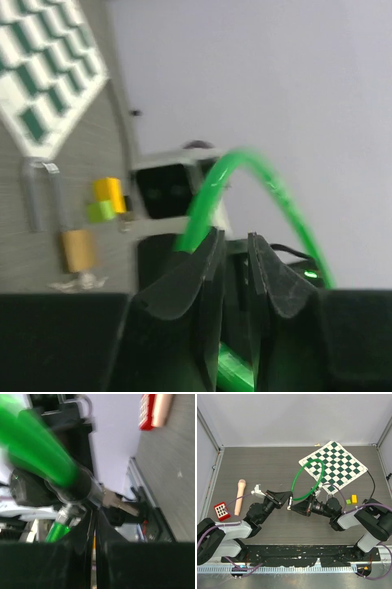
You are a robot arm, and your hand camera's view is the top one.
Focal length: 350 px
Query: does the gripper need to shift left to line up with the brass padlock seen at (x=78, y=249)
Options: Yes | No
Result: Yes
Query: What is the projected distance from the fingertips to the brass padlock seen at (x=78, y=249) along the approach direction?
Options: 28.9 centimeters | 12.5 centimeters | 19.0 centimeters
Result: 12.5 centimeters
